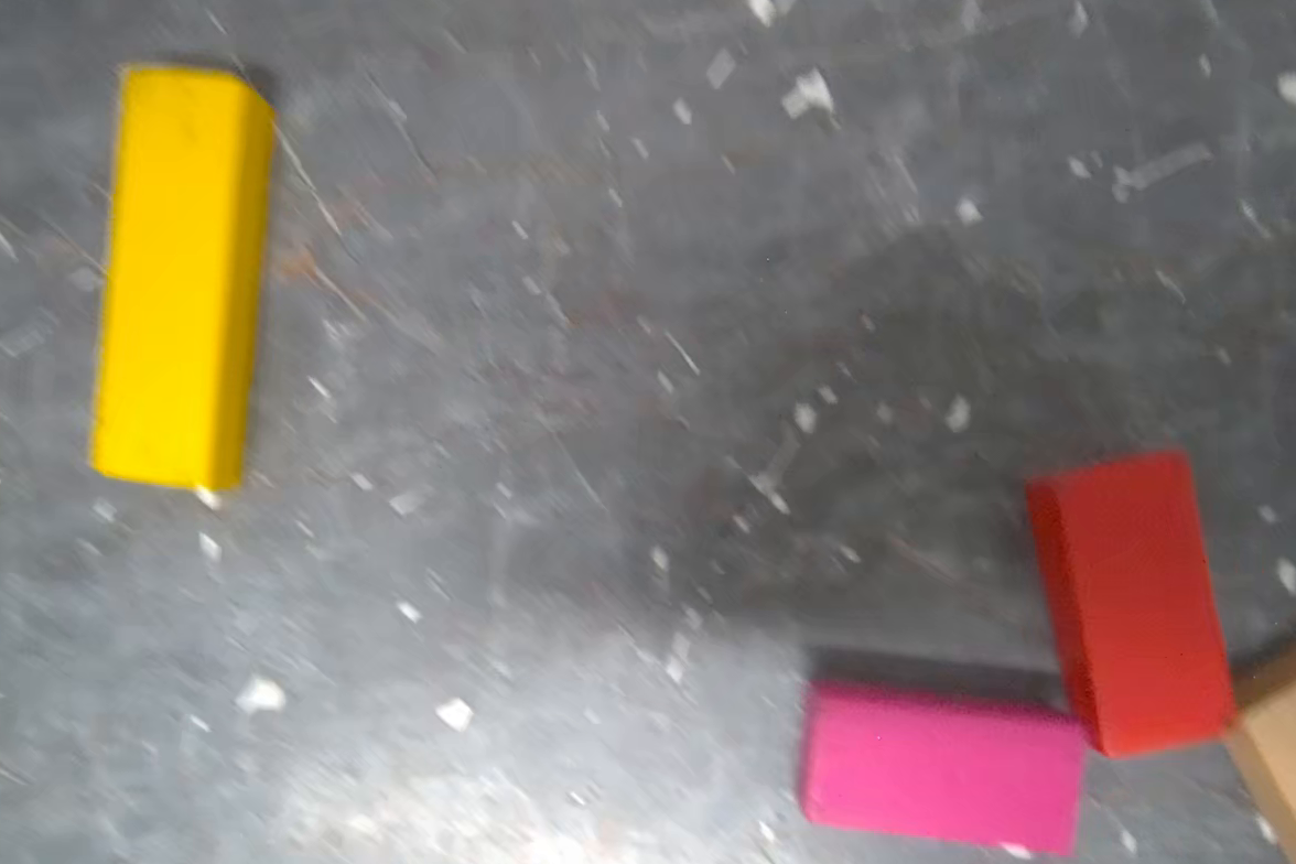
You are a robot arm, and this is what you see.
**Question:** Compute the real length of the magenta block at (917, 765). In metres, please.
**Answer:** 0.064 meters

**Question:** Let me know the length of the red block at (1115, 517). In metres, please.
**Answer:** 0.061 meters

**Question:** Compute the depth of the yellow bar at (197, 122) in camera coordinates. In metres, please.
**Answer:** 0.173 meters

